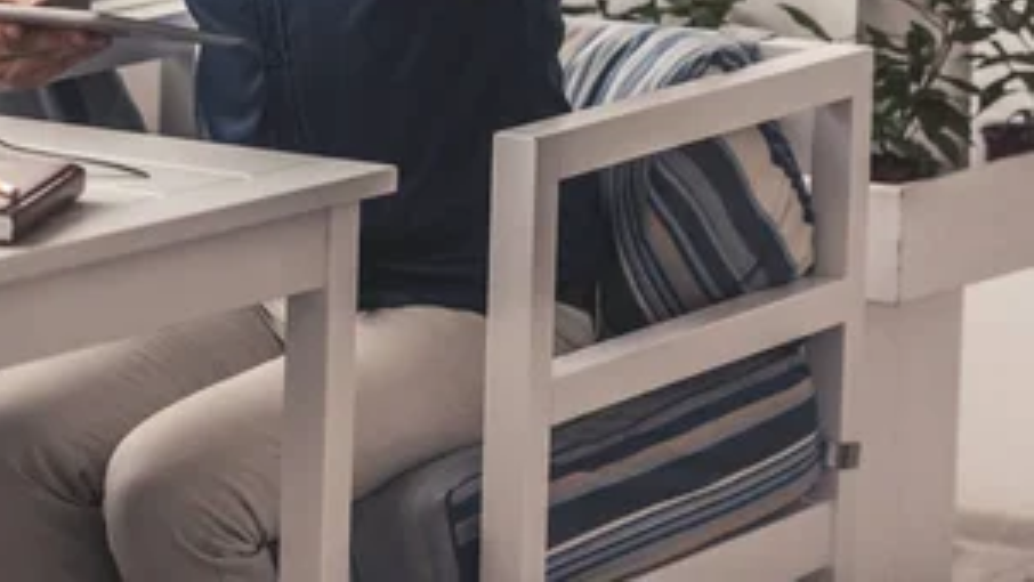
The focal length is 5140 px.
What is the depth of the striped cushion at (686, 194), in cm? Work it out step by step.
Opposite edges: (619, 20), (619, 333)
True size ≈ 26.2 cm
Size in pixels = 333 − 20 = 313 px
Depth = focal length × true size ÷ size in pixels = 5140 × 26.2 ÷ 313 = 430.2 cm
